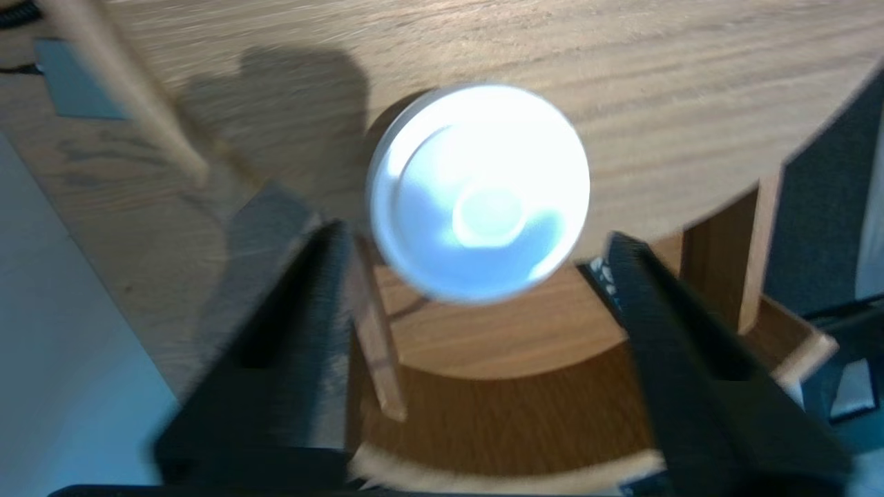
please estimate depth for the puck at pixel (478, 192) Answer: roughly 5.7 in
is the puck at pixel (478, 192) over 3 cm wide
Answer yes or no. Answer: yes
